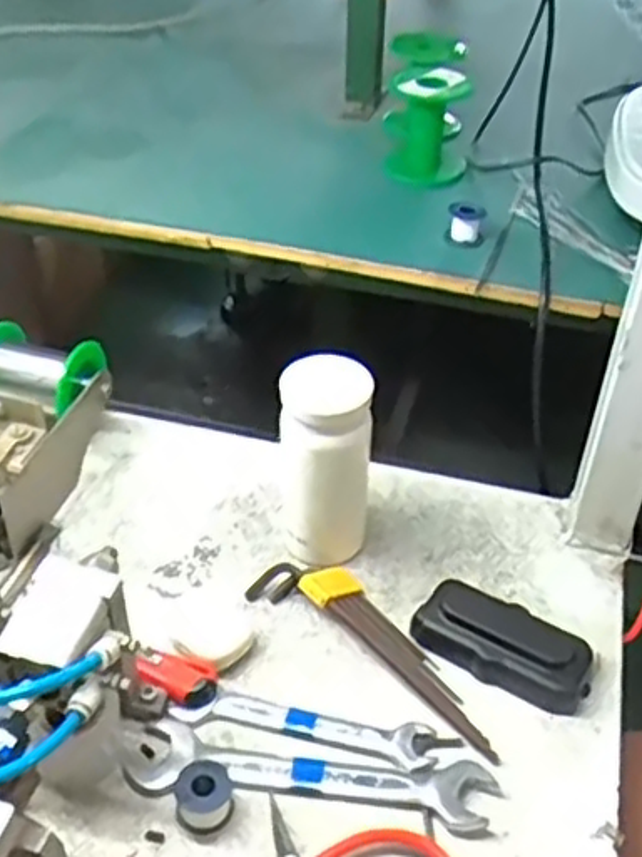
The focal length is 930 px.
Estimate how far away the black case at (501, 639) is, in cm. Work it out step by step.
Opposite edges: (419, 608), (589, 692)
Real size across the view ≈ 11.6 cm
Size in the image = √((589 - 419)² + (692 - 608)²) = 190 px
Depth = focal length × real size / size in the image = 930 × 11.6 / 190 = 56.8 cm
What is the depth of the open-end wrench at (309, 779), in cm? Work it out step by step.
Opposite edges: (119, 749), (503, 796)
Real size across the view ≈ 21.1 cm
Size in the image = √((503 - 119)² + (796 - 749)²) = 387 px
Depth = focal length × real size / size in the image = 930 × 21.1 / 387 = 50.7 cm
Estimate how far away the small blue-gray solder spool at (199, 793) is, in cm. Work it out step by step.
Opposite edges: (203, 759), (203, 835)
Real size across the view ≈ 4.0 cm
Size in the image = 835 - 759 = 76 px
Depth = focal length × real size / size in the image = 930 × 4.0 / 76 = 48.9 cm
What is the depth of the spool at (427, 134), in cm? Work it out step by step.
Opposite edges: (428, 68), (428, 186)
Real size across the view ≈ 9.4 cm
Size in the image = 186 - 68 = 118 px
Depth = focal length × real size / size in the image = 930 × 9.4 / 118 = 74.1 cm
